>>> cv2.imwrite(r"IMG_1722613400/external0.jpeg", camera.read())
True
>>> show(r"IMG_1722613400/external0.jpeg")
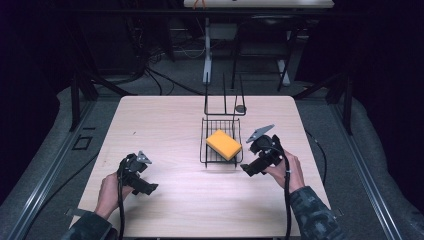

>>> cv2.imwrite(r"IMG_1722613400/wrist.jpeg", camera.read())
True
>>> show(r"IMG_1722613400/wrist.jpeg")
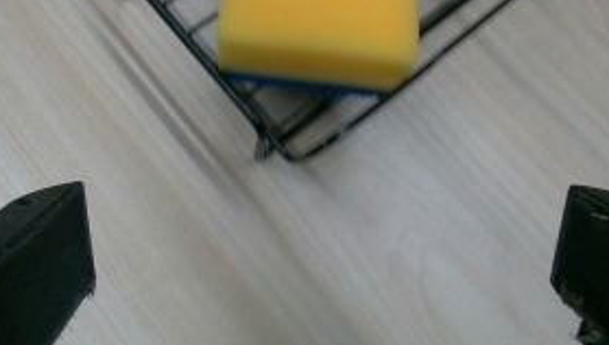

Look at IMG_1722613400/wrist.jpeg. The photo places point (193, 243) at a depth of 20.2 centimeters.
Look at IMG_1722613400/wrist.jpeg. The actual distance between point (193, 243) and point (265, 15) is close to 10.1 centimeters.
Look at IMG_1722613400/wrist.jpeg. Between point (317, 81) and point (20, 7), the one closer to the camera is point (317, 81).
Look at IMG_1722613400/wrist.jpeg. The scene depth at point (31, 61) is 21.1 centimeters.
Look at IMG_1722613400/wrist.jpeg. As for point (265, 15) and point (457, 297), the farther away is point (457, 297).
